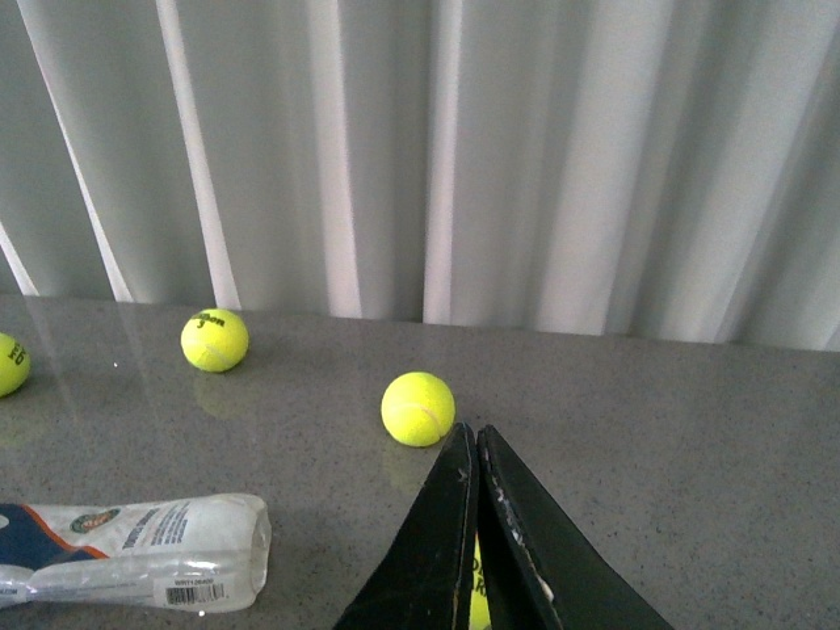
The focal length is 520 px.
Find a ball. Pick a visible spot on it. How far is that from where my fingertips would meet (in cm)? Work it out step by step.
Where the fingertips would meet: pixel (461, 438), depth ≈ 10.0 cm
Ball: pixel (418, 403), depth ≈ 45.5 cm
Forward = object depth − fingertip depth = 45.5 − 10.0 = 35.5 cm
Right of the fingertips ≈ -1.0 cm
Down from the fingertips ≈ 4.9 cm
Total distance = √(forward² + right² + down²) = √(35.5² + (-1.0)² + 4.9²) = 35.9 cm
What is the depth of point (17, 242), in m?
0.666
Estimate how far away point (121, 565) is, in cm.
30.9
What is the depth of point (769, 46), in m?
0.499
